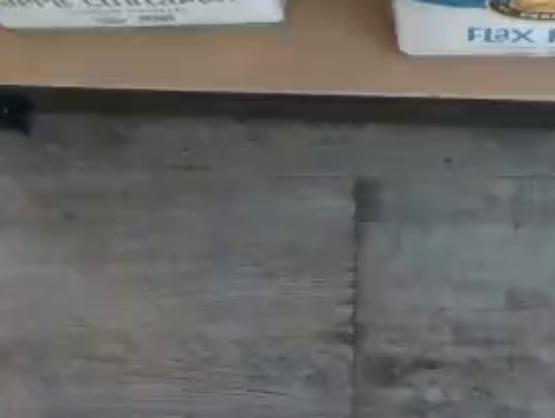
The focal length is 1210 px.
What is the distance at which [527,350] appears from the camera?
0.590 meters

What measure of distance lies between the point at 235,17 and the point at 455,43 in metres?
0.096

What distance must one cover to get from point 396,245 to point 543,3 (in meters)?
0.189

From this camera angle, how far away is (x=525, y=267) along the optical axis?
594 millimetres

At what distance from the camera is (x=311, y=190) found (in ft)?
2.017

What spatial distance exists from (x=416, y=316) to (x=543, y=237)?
0.074 metres

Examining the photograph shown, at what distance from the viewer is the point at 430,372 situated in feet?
1.955

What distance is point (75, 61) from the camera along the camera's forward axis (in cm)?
55.7

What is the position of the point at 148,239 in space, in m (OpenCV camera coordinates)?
(-0.066, 0.015, 0.626)

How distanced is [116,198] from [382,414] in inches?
6.88

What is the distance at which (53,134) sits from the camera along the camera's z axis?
0.640 metres

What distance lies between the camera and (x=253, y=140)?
0.622m

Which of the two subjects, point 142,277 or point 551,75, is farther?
point 142,277

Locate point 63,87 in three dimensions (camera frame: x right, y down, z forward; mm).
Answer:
(-96, -55, 559)

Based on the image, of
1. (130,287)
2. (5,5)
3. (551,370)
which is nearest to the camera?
(5,5)

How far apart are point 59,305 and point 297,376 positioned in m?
0.128

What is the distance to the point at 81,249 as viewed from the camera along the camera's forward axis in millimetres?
631

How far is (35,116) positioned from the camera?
642 millimetres

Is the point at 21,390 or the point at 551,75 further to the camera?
the point at 21,390

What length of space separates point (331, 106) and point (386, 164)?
5.7 cm

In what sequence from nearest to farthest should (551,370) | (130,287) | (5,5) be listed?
(5,5), (551,370), (130,287)

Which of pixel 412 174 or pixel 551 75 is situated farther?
pixel 412 174

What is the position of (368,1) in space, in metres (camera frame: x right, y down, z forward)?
(0.040, -0.092, 0.539)
